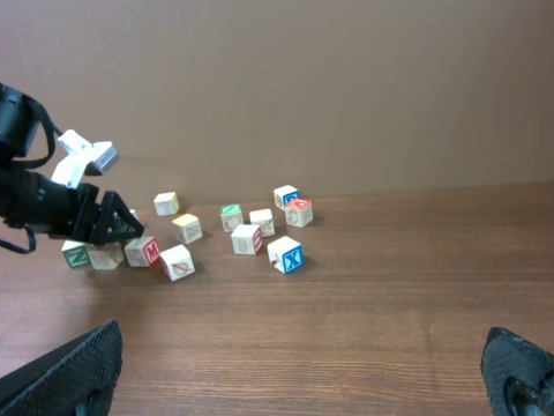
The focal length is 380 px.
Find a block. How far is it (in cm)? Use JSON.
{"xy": [284, 249], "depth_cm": 44.7}
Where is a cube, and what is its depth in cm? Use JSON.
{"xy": [188, 231], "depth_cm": 54.3}
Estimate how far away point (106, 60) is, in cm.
57.7
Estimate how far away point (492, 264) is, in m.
0.427
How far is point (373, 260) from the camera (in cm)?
45.6
